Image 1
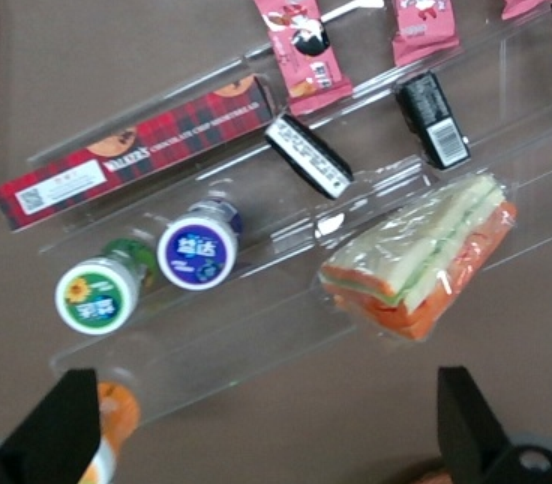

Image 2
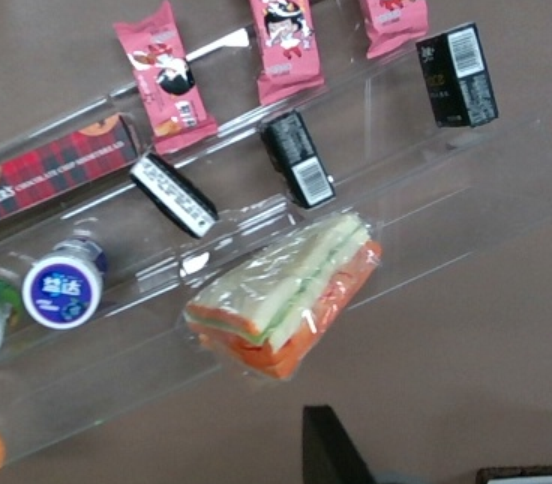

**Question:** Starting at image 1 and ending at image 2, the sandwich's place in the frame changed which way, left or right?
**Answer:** Left

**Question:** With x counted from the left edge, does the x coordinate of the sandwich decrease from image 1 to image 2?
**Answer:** Yes

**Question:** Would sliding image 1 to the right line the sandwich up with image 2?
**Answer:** No

